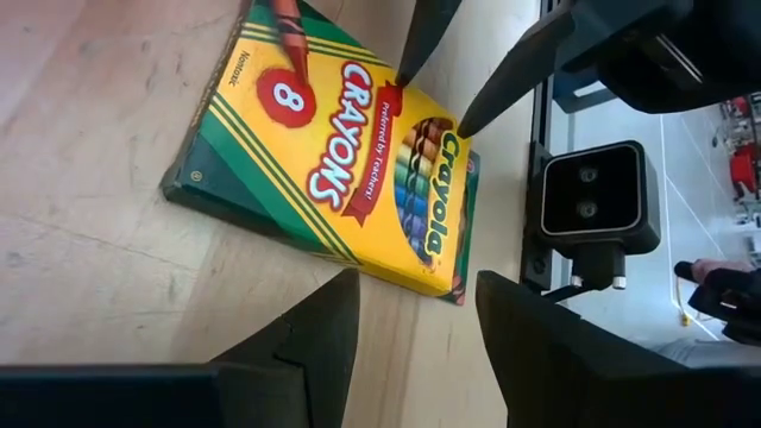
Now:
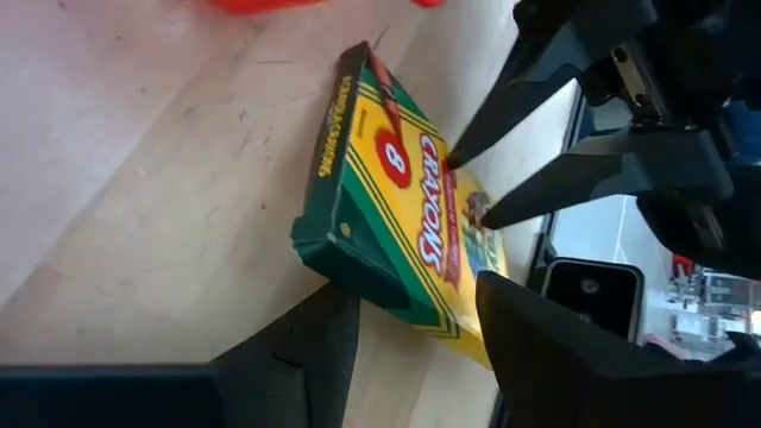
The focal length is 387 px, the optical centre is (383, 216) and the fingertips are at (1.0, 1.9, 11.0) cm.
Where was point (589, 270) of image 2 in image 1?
[585, 159]
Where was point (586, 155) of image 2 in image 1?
[541, 29]
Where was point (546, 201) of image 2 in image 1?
[509, 89]
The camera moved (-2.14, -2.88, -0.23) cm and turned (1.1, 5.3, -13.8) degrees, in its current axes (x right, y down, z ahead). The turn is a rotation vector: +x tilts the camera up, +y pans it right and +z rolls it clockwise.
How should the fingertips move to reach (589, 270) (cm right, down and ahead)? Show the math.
Match in image 1: (585, 159)
Lens distortion: small
Without the rotation = (585, 159) rotated by (-1.1, -5.3, 13.8) degrees = (548, 212)
Parallax in y = 212 − 270 = -58 px
Pixels from centre = 212 − 216 = -4 px
Depth = (focal length × move down − pixels from centre × move ahead) ÷ parallax = (387 × (-2.88) − (-4) × (-0.23)) ÷ (-58) = (-1114.56 − 0.92) ÷ (-58) = -1115.48 ÷ (-58) = 19.2 cm
Right of the camera = (x − centre x) × depth ÷ focal length = (589 − 383) × 19.2 ÷ 387 = 10.2 cm
Down from the camera = (y − centre y) × depth ÷ focal length = (270 − 216) × 19.2 ÷ 387 = 2.7 cm
Offset = (right, down, depth) − fingertips = (10.2, 2.7, 19.2) − (1.0, 1.9, 11.0) = (9.2, 0.8, 8.2) cm
Is that point where the fingertips would close? no
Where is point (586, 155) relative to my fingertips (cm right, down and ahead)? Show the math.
Match in image 1: (541, 29)
Lens distortion: small
Without the rotation = (541, 29) rotated by (-1.1, -5.3, 13.8) degrees = (537, 82)
Parallax in y = 82 − 155 = -73 px
Pixels from centre = 82 − 216 = -134 px
Depth = (focal length × move down − pixels from centre × move ahead) ÷ parallax = (387 × (-2.88) − (-134) × (-0.23)) ÷ (-73) = (-1114.56 − 30.82) ÷ (-73) = -1145.38 ÷ (-73) = 15.7 cm
Right of the camera = (x − centre x) × depth ÷ focal length = (586 − 383) × 15.7 ÷ 387 = 8.2 cm
Down from the camera = (y − centre y) × depth ÷ focal length = (155 − 216) × 15.7 ÷ 387 = -2.5 cm
Offset = (right, down, depth) − fingertips = (8.2, -2.5, 15.7) − (1.0, 1.9, 11.0) = (7.2, -4.4, 4.7) cm
Is that point where the fingertips would close? no
